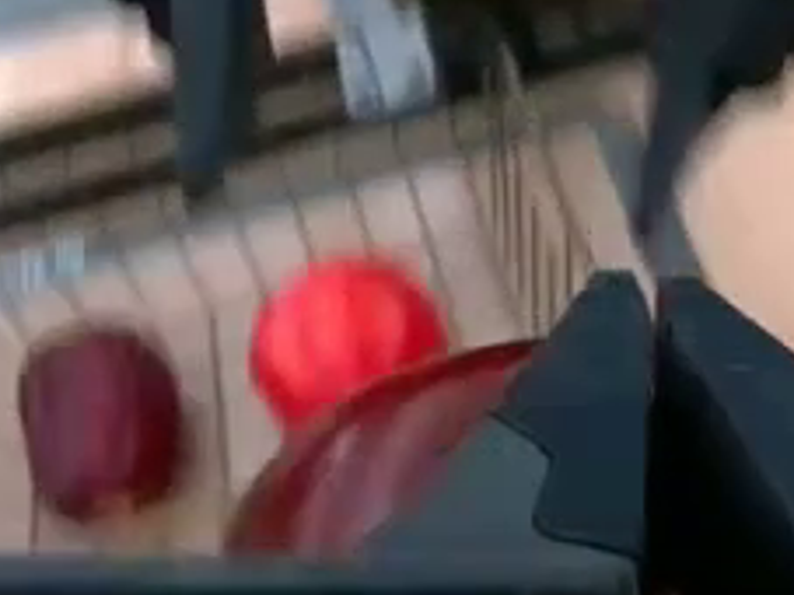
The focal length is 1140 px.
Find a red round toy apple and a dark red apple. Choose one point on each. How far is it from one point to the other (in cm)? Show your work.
Red round toy apple: pixel (348, 327), depth: about 43.1 cm
Dark red apple: pixel (99, 393), depth: about 45.3 cm
Difference in the image plane: about 10.8 cm
Depth difference = 45.3 - 43.1 = 2.2 cm
Total distance = sqrt(difference in the image plane^2 + depth difference^2) = sqrt(10.8^2 + 2.2^2) = 11.0 cm
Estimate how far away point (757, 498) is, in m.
0.07
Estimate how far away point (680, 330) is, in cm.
9.4
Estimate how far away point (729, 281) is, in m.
0.52
